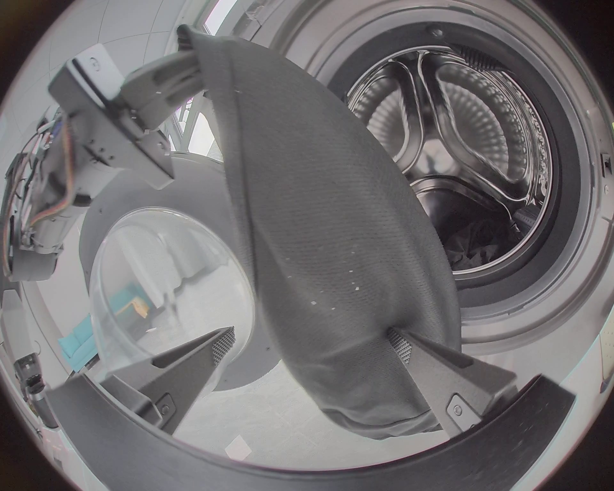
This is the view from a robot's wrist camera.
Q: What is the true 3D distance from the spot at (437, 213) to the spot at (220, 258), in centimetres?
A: roughly 47.6 centimetres
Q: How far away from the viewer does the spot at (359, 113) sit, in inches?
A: roughly 13.7 inches
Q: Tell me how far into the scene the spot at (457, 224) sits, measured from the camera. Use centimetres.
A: roughly 32.2 centimetres
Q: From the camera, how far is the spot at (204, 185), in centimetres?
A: roughly 18.6 centimetres
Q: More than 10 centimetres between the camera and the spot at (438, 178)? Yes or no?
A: yes
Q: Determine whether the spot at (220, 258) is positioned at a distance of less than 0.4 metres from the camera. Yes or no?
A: yes
